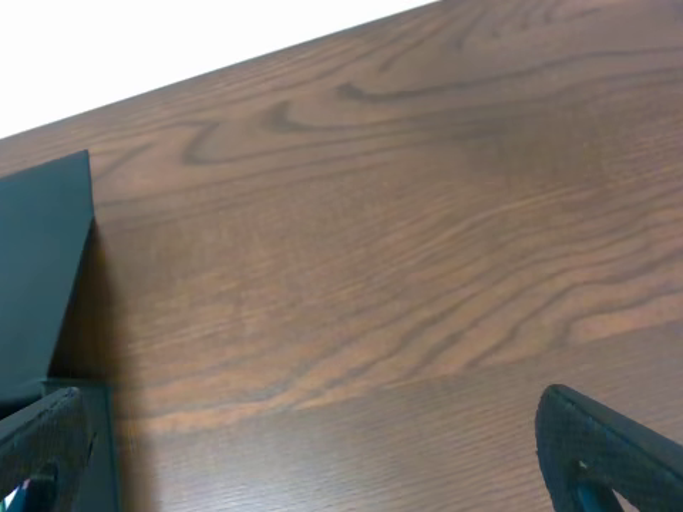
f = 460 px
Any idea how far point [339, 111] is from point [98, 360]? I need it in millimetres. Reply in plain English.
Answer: approx 324 mm
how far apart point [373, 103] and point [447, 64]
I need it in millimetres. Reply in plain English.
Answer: roughly 79 mm
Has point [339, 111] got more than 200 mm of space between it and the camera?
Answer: yes
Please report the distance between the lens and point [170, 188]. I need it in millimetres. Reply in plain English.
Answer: The depth is 444 mm.
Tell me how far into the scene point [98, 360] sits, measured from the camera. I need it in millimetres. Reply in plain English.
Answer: Its depth is about 404 mm.
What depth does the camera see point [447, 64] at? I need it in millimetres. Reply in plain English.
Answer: Roughly 447 mm from the viewpoint.
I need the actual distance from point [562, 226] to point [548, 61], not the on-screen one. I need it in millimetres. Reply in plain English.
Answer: approx 160 mm
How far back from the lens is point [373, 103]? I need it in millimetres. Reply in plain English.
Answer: Roughly 445 mm from the viewpoint.
